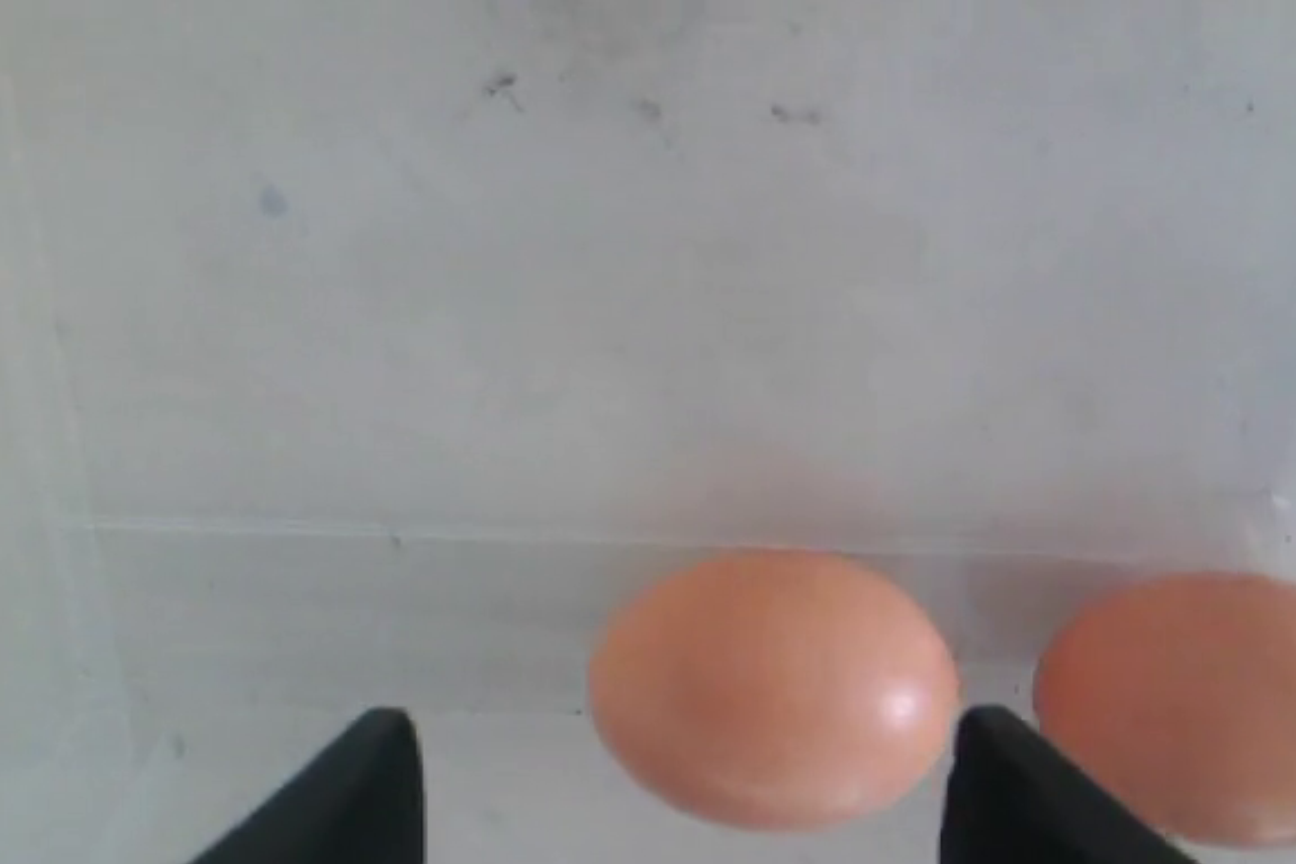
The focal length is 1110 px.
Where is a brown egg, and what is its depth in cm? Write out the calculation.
Pixel: (775, 687)
Edges: (774, 552), (774, 829)
Apparent size = 829 - 552 = 277 px
True size: about 4.5 cm
Distance = focal length * true size / apparent size = 1110 * 4.5 / 277 = 18.0 cm
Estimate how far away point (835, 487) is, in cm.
19.6
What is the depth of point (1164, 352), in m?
0.186
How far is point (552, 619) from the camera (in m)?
0.206
